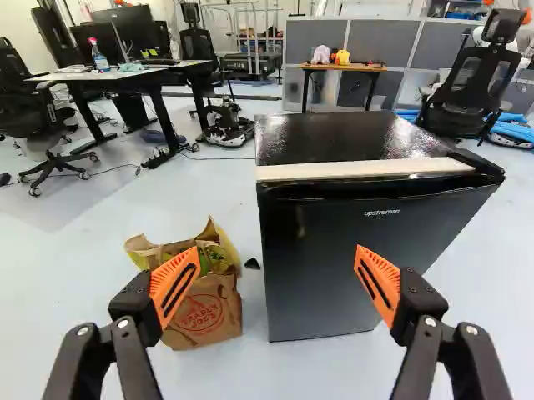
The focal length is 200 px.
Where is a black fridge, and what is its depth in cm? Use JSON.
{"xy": [321, 267], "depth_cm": 46.9}
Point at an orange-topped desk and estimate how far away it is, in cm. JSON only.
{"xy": [358, 67], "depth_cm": 230.2}
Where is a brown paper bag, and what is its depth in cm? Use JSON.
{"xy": [207, 313], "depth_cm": 73.8}
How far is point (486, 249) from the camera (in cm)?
115.4
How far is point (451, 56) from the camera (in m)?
2.294
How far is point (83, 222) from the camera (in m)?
1.334
